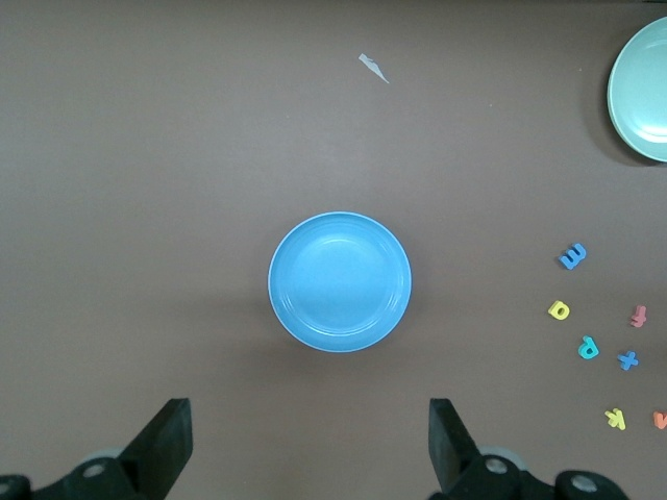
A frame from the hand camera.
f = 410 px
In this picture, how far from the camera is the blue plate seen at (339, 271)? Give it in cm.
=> 57.8 cm
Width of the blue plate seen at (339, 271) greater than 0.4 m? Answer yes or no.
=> No
